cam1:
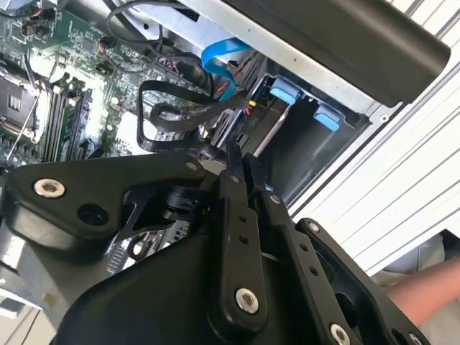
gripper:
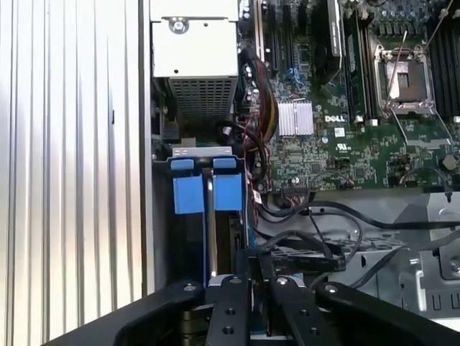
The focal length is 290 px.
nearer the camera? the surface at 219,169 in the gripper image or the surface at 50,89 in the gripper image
the surface at 219,169 in the gripper image
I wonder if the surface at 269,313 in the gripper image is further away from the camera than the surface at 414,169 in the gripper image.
no
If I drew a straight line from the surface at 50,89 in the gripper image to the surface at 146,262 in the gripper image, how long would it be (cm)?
about 29.2 cm
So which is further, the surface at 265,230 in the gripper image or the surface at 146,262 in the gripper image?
the surface at 265,230 in the gripper image
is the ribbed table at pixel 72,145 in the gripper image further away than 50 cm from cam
no
